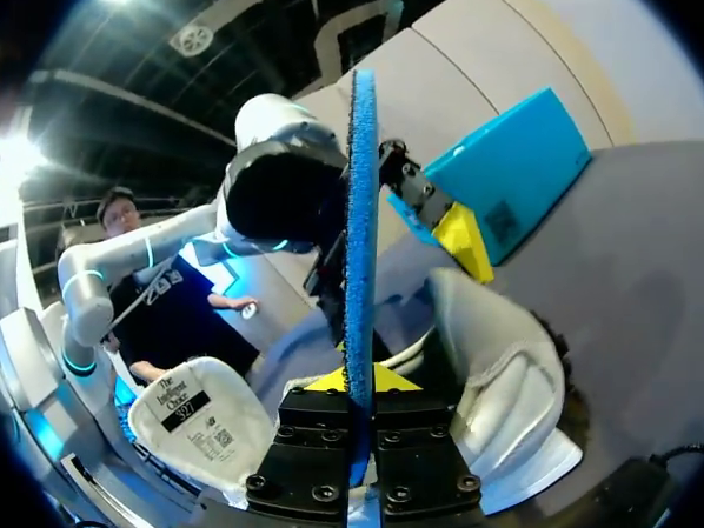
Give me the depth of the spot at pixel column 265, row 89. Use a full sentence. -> The estimated depth of the spot at pixel column 265, row 89 from the camera is 13.1 feet.
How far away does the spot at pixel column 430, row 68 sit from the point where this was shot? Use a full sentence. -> Seen from the camera, the spot at pixel column 430, row 68 lies at a depth of 4.5 feet.
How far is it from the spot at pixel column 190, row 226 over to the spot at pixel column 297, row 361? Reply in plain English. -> Straight-line distance, the spot at pixel column 190, row 226 to the spot at pixel column 297, row 361: 1.5 feet.
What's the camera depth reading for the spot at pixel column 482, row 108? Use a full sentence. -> The spot at pixel column 482, row 108 is at a depth of 4.6 feet.
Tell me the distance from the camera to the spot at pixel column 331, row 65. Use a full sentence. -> The depth of the spot at pixel column 331, row 65 is 13.4 feet.
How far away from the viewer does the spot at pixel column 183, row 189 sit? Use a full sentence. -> In camera coordinates, the spot at pixel column 183, row 189 has a depth of 16.1 feet.
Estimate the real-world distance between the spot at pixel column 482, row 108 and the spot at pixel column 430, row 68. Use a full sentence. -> Taking depth into account, the spot at pixel column 482, row 108 and the spot at pixel column 430, row 68 are 1.6 feet apart.
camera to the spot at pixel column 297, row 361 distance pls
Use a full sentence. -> From where the picture was taken, the spot at pixel column 297, row 361 is about 1.8 feet away.
